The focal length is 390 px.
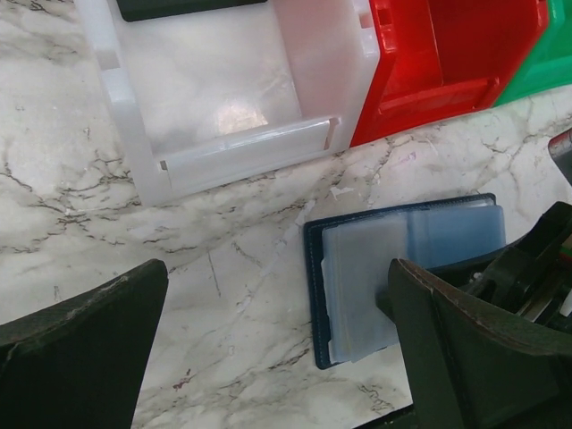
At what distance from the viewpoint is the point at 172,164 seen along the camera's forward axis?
0.586 feet

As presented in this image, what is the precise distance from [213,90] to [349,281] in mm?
148

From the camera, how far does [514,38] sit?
22.9 centimetres

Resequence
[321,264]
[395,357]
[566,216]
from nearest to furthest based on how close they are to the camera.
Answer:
[566,216]
[321,264]
[395,357]

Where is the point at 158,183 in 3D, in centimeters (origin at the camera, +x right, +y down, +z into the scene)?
(-6.0, -1.4, 18.4)

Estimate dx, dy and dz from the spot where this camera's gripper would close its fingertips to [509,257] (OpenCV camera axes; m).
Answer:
(0.100, -0.002, 0.015)

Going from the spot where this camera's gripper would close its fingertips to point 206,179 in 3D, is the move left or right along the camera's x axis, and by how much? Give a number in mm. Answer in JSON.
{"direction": "left", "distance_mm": 38}

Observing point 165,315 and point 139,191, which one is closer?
point 139,191

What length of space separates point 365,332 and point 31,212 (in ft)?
0.70

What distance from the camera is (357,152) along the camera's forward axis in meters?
0.27

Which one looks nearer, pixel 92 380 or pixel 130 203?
pixel 92 380

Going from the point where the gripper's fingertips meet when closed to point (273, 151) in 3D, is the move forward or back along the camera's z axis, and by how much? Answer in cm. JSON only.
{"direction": "forward", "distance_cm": 5.7}

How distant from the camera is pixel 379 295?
0.882ft

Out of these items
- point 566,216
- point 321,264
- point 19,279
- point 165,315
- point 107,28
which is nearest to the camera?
point 107,28

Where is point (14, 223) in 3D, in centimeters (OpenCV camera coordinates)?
(-13.8, 0.5, 19.9)

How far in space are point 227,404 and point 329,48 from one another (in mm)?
219

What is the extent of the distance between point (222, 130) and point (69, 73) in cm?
8.3

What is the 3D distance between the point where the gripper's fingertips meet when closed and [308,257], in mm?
111

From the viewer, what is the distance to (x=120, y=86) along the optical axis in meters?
0.14

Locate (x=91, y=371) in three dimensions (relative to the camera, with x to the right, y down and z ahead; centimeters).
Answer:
(-4.7, 3.8, 9.4)

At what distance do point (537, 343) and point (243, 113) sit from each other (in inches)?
7.89

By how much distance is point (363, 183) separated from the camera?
27.2 centimetres

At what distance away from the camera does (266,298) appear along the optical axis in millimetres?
250

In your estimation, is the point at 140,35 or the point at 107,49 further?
the point at 140,35

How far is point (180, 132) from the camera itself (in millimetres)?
223

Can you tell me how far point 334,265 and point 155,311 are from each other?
0.14 m

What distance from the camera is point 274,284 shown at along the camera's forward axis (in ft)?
0.83
